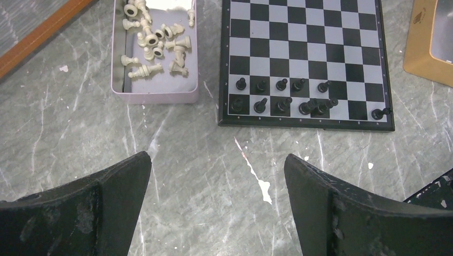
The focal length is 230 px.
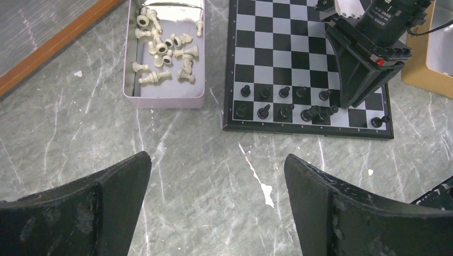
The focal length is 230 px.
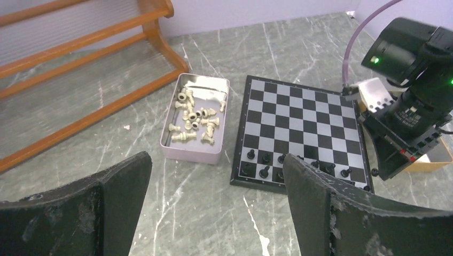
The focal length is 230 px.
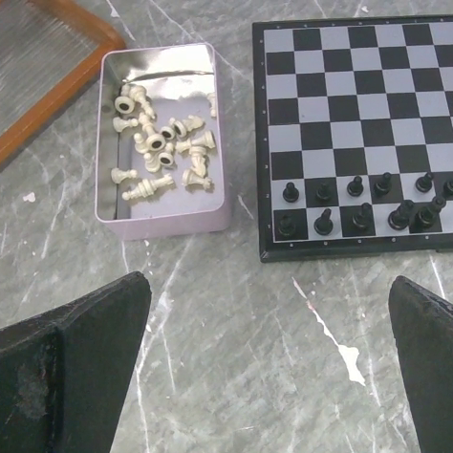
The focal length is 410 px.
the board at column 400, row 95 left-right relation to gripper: right
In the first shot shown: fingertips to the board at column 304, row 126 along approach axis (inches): 5.8
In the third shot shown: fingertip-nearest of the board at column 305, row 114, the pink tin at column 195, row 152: pink tin
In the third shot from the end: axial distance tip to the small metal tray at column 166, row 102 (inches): 6.5
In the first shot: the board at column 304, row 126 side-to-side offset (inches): 4.9 to the right
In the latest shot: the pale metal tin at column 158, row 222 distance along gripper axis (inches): 6.2
